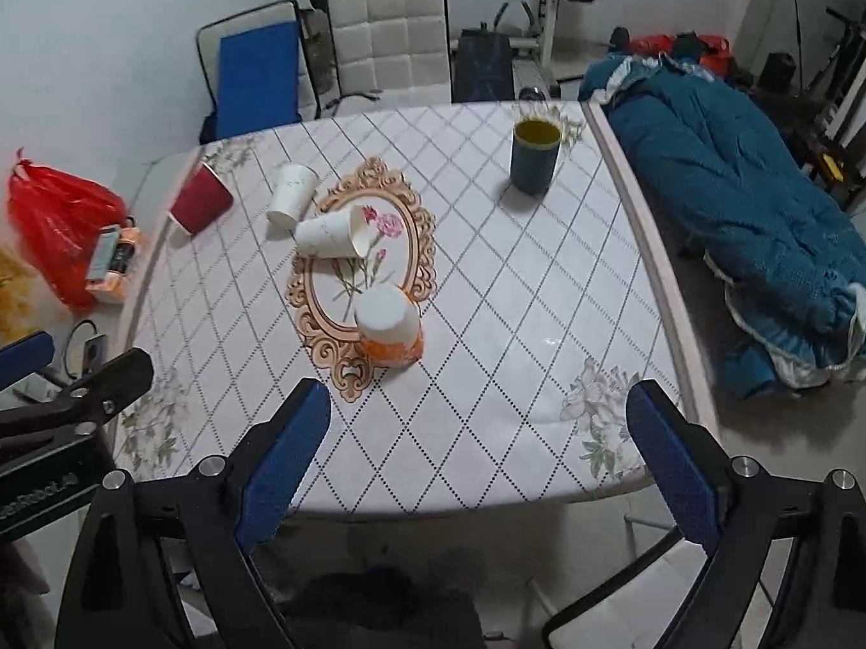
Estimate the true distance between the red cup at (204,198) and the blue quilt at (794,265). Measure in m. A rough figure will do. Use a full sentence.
The distance separating the red cup at (204,198) and the blue quilt at (794,265) is roughly 1.38 m.

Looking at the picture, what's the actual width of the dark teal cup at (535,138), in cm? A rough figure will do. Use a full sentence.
The true width of the dark teal cup at (535,138) is 6 cm.

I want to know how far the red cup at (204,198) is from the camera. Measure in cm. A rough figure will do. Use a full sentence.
The distance from the camera to the red cup at (204,198) is 53 cm.

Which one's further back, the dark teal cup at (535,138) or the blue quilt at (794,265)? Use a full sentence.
For the dark teal cup at (535,138) versus the blue quilt at (794,265), the deeper object is the blue quilt.

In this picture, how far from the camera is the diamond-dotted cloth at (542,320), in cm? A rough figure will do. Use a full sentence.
In this image, the depth of the diamond-dotted cloth at (542,320) is roughly 49 cm.

